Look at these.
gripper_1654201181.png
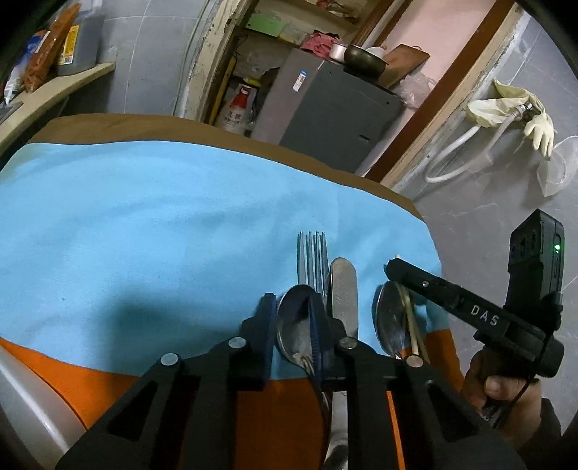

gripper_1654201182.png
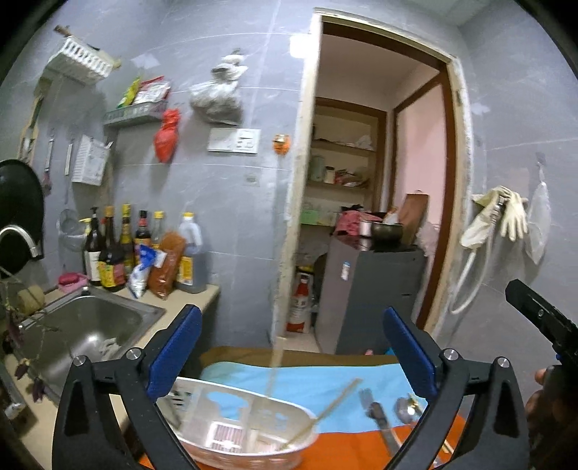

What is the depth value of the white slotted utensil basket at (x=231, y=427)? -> around 21.9 centimeters
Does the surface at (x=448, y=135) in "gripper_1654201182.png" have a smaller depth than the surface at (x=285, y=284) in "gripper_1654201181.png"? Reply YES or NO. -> NO
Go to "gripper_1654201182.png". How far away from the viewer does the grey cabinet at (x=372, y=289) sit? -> around 116.5 centimeters
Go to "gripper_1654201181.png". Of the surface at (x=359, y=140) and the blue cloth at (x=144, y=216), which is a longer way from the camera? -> the surface at (x=359, y=140)
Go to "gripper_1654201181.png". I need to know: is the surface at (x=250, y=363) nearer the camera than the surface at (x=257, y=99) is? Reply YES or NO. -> YES
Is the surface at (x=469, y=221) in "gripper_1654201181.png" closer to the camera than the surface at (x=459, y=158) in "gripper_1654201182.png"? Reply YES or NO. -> YES
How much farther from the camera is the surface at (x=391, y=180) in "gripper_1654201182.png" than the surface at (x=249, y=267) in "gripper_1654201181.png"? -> 167.3 centimeters
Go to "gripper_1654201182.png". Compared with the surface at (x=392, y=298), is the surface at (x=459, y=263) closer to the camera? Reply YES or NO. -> YES
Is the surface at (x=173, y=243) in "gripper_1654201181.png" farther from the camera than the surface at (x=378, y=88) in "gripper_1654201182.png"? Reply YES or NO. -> NO
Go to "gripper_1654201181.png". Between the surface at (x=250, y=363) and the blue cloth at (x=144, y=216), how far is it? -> around 9.1 centimeters
